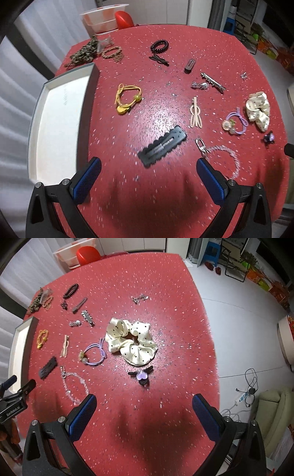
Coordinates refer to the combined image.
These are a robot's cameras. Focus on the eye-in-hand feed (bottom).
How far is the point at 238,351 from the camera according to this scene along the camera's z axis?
2.430 ft

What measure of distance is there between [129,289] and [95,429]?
1.105ft

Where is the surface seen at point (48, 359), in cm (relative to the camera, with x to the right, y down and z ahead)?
(-25.8, -1.1, 22.5)

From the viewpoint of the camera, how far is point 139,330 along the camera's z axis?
0.177 meters

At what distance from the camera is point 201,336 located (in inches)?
8.36

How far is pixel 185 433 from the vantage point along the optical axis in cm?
18.2

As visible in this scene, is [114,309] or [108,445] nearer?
[108,445]

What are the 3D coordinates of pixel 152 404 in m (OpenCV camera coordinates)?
(0.016, 0.074, 0.196)

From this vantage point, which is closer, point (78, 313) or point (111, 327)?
point (111, 327)

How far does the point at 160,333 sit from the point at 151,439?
211mm

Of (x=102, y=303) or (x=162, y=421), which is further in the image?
(x=102, y=303)

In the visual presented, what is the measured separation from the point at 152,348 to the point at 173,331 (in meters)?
0.061

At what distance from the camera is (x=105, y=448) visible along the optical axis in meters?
0.183

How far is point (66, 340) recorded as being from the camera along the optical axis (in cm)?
22.4

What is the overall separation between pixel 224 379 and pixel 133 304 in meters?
0.855

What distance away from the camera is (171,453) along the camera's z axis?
0.174 metres

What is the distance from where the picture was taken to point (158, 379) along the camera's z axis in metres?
0.203
